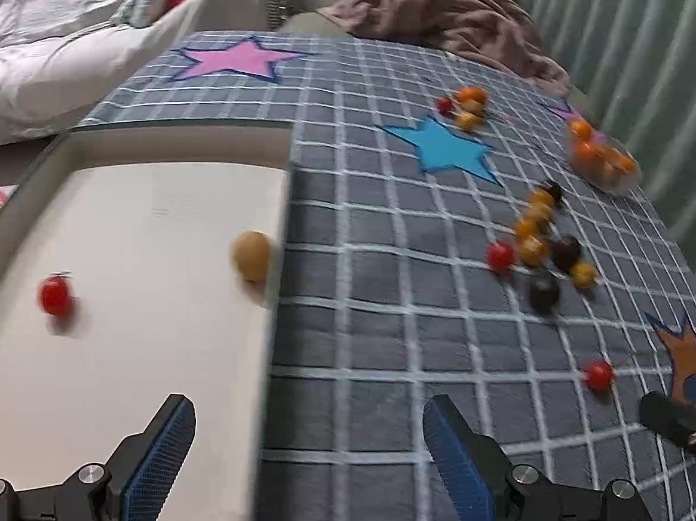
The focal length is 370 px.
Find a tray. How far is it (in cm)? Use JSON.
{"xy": [162, 371], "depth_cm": 17.0}
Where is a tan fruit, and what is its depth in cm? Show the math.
Position in the image: (251, 255)
Edge pixels: (251, 231), (251, 282)
Span in the image = 282 - 231 = 51 px
Actual span ≈ 2.8 cm
Depth = focal length · actual span / span in the image = 370 · 2.8 / 51 = 20.3 cm
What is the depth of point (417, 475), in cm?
15.3
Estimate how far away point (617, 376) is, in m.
0.188
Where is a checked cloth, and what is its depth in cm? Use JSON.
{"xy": [364, 324], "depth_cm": 19.9}
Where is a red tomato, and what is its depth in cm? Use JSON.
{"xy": [55, 295], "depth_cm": 16.9}
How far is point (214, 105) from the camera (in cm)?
33.9
